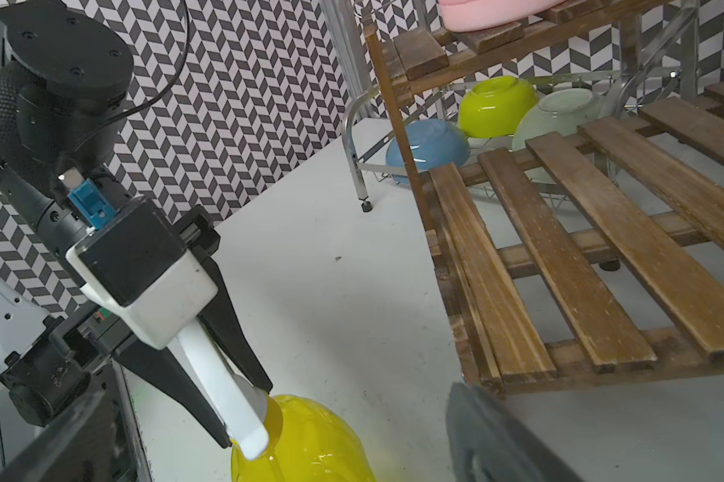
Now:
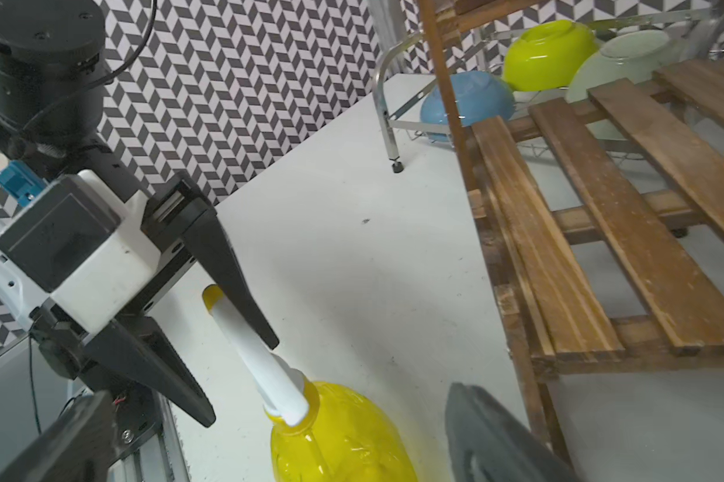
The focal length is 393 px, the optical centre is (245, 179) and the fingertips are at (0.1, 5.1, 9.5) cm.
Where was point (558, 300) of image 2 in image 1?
[503, 328]
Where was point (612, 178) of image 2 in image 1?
[545, 220]
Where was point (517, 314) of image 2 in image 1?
[467, 341]
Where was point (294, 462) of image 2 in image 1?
out of view
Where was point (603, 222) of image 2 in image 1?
[538, 258]
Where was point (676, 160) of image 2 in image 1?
[595, 203]
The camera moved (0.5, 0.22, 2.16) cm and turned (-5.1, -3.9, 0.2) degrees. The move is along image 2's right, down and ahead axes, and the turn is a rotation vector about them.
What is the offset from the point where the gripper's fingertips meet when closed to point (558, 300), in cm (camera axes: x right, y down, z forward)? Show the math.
Match in image 1: (503, 328)
Lens distortion: small
Corrected for the turn = (503, 328) rotated by (5.1, 3.9, -0.2) degrees = (535, 294)
Disparity in x = 535 − 558 = -23 px
Pixels from centre = 535 − 245 = 290 px
Depth = (focal length × move right − pixels from centre × move ahead) ÷ disparity = (393 × 0.5 − 290 × 2.16) ÷ (-23) = (196.5 − 626.4) ÷ (-23) = -429.9 ÷ (-23) = 18.7 cm
Right of the camera ≈ 14.8 cm
Down from the camera ≈ 5.4 cm
Offset = (right, down, depth) − fingertips = (14.8, 5.4, 18.7) − (0.1, 5.1, 9.5) = (14.7, 0.3, 9.2) cm
Between the fingers? no
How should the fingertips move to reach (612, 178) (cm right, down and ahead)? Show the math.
Match in image 1: (545, 220)
Lens distortion: small
Corrected for the turn = (545, 220) rotated by (5.1, 3.9, -0.2) degrees = (588, 185)
Disparity in x = 588 − 612 = -24 px
Pixels from centre = 588 − 245 = 343 px
Depth = (focal length × move right − pixels from centre × move ahead) ÷ disparity = (393 × 0.5 − 343 × 2.16) ÷ (-24) = (196.5 − 740.88) ÷ (-24) = -544.38 ÷ (-24) = 22.7 cm
Right of the camera = (x − centre x) × depth ÷ focal length = (612 − 245) × 22.7 ÷ 393 = 21.2 cm
Down from the camera = (y − centre y) × depth ÷ focal length = (178 − 179) × 22.7 ÷ 393 = -0.1 cm
Offset = (right, down, depth) − fingertips = (21.2, -0.1, 22.7) − (0.1, 5.1, 9.5) = (21.1, -5.2, 13.2) cm
Between the fingers? no
